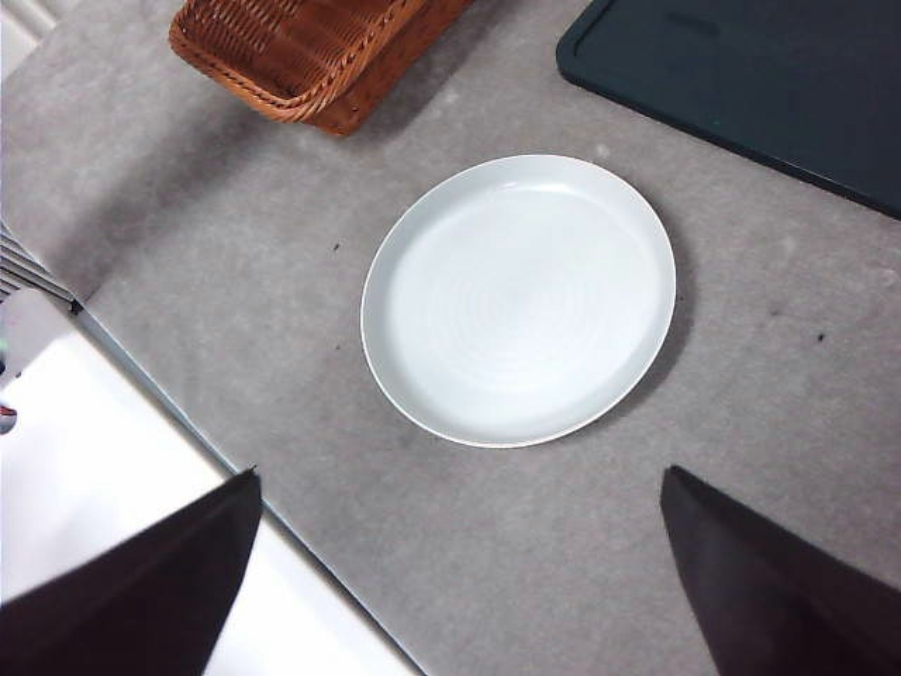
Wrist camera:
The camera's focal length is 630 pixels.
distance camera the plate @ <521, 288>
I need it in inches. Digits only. 15.0
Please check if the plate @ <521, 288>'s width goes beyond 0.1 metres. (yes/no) yes
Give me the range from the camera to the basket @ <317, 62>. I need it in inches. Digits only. 20.2
